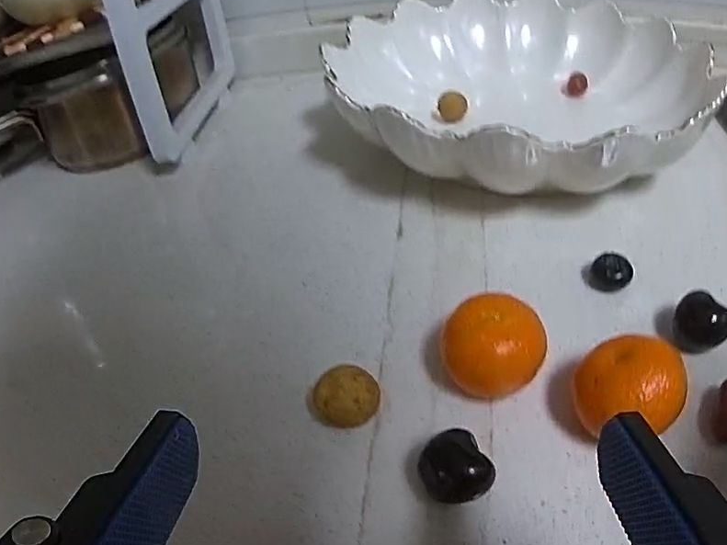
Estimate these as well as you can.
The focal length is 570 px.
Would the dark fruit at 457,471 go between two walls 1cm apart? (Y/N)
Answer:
N.
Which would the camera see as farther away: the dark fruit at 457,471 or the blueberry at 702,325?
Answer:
The blueberry.
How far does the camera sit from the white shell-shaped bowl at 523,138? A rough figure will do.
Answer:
26cm.
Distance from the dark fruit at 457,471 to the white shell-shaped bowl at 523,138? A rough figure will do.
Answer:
16cm.
